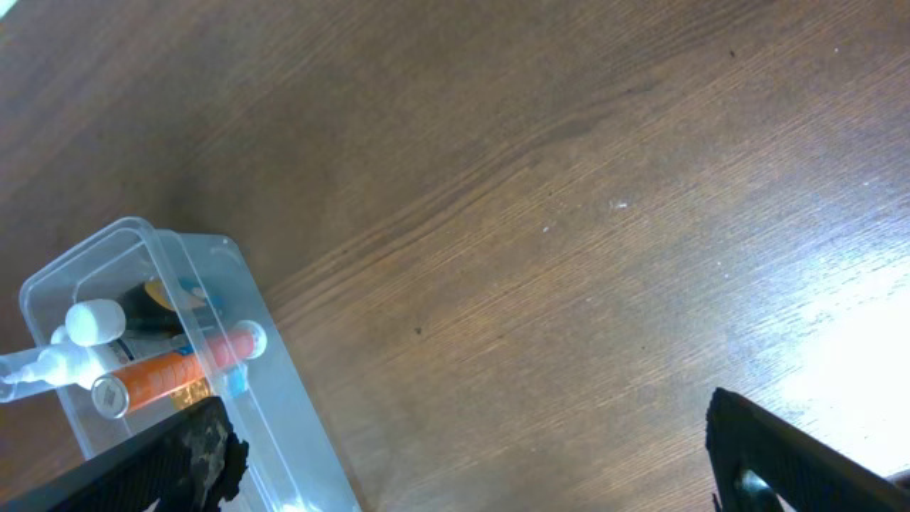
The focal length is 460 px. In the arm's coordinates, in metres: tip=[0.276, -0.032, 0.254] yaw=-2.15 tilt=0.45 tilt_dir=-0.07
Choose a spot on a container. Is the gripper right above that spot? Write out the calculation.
Container: at (134, 253)
Where the gripper would land: (531, 287)
Offset right in the image ≈ -0.291 m
Offset up in the image ≈ 0.023 m
Image right, in the arm's axes = (cos(yaw), sin(yaw)) = (cos(-2.15), sin(-2.15)) = (-0.547, -0.837)
Image up, in the arm's axes = (-sin(yaw), cos(yaw)) = (0.837, -0.547)
Move = offset right × image right + offset up × image up = -0.291 × (-0.547, -0.837) + 0.023 × (0.837, -0.547) = (0.178, 0.231) m
Target = tip + move = (0.276, -0.032) + (0.178, 0.231) = (0.454, 0.199) m
Length of the move = √(0.178² + 0.231²) = 0.292 m
Lined up (within 0.02 m)? 0.292 ≥ 0.02, so no
